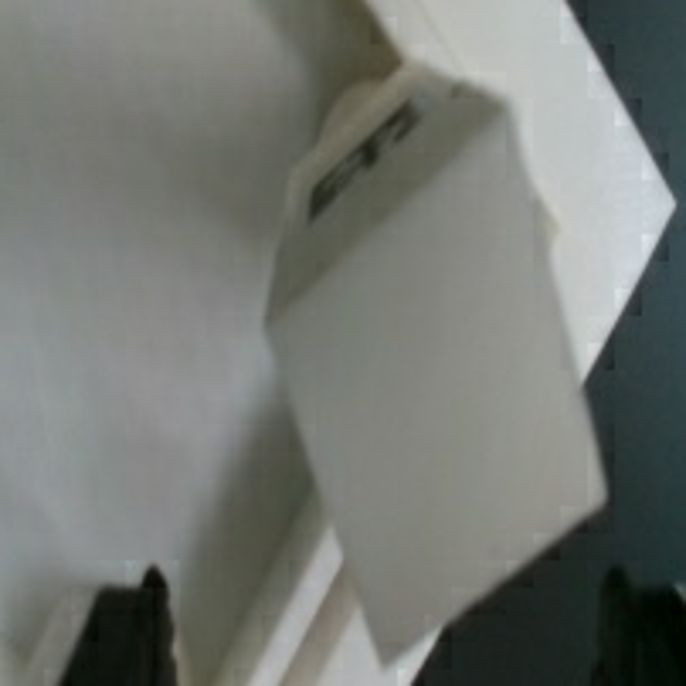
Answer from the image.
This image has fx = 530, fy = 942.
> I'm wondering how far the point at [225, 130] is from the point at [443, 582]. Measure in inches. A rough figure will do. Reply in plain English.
The segment joining the point at [443, 582] and the point at [225, 130] has a length of 4 inches.
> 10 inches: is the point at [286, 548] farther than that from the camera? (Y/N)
N
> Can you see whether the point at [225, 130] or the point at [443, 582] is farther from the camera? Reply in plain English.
Comparing how far the point at [225, 130] and the point at [443, 582] are from the camera, the farther is the point at [225, 130].
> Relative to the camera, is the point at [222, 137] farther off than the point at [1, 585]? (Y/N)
N
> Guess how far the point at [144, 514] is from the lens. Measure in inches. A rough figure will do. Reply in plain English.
The depth of the point at [144, 514] is 6 inches.
